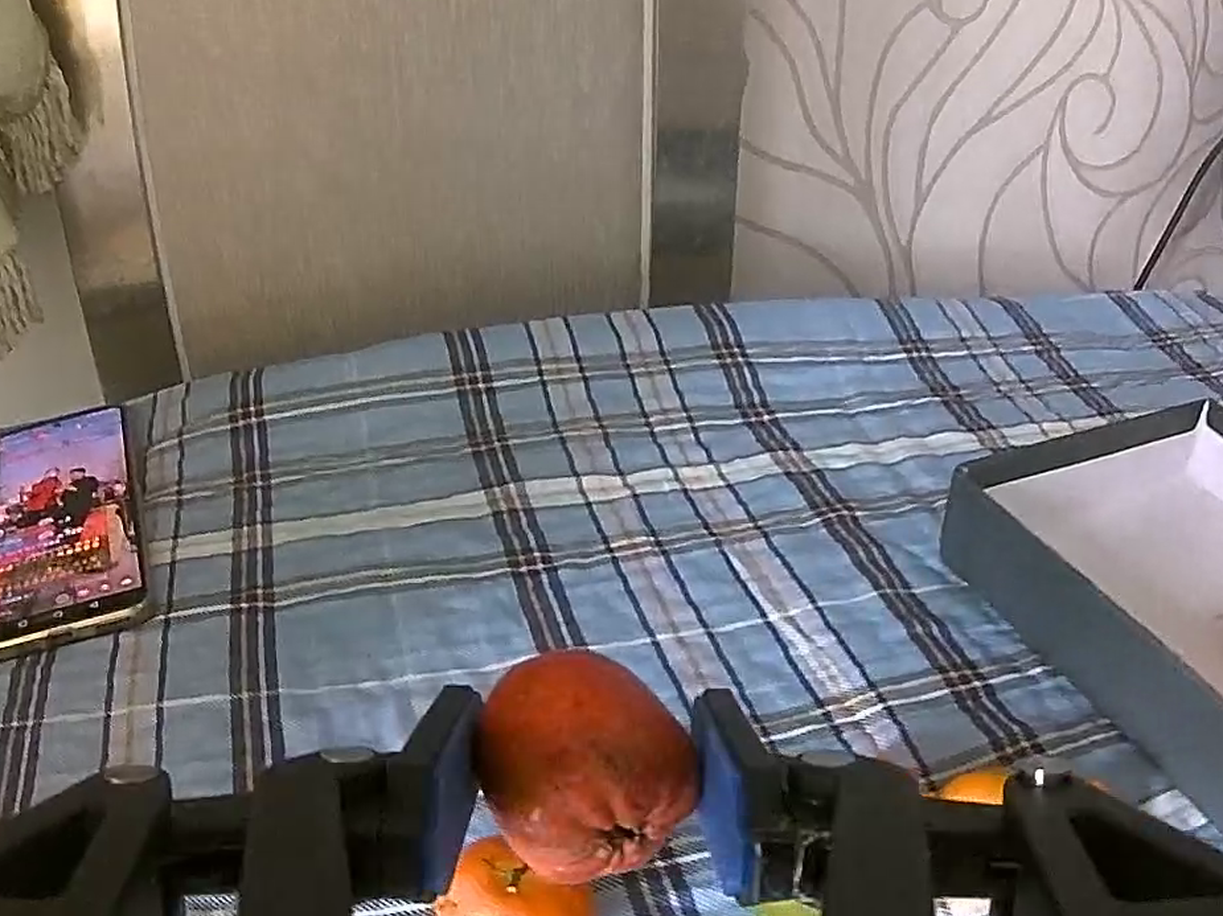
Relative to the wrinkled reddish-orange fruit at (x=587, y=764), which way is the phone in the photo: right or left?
left
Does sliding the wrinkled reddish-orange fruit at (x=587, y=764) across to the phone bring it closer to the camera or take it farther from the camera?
farther
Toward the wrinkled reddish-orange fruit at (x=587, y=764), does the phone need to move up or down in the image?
down
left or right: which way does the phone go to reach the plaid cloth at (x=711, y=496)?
right
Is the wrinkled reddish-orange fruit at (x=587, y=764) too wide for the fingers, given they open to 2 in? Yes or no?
no
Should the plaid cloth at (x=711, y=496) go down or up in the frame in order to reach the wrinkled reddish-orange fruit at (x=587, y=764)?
down
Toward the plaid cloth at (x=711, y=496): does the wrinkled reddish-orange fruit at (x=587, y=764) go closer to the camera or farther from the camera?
farther
